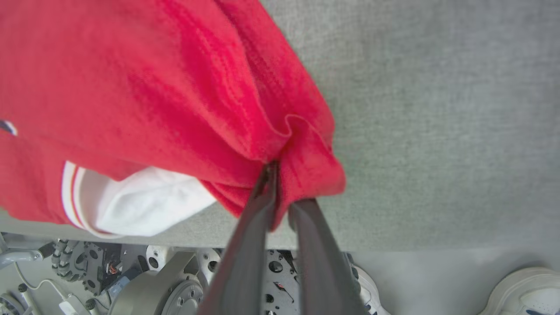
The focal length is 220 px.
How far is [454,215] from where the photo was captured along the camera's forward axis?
0.10 meters

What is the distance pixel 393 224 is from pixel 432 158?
0.04 m

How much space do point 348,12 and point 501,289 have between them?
2.263ft

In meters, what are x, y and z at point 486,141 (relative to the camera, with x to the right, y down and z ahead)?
(0.090, -0.006, 0.088)

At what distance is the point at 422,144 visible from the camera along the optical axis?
0.310ft

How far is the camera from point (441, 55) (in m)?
0.08

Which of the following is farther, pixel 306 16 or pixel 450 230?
pixel 450 230

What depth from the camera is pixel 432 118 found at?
8.9 cm

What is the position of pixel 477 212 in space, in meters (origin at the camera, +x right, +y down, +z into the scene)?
(0.098, 0.028, 0.100)

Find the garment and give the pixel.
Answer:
(174,96)

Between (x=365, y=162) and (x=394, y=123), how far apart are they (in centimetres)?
2.2

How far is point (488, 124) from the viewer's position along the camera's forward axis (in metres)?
0.09

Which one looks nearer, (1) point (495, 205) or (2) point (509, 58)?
(2) point (509, 58)

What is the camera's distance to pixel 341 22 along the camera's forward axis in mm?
84

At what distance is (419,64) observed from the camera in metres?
0.08

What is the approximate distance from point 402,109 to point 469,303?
63.9 cm

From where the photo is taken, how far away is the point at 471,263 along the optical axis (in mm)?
445

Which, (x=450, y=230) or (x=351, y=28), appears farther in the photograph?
(x=450, y=230)
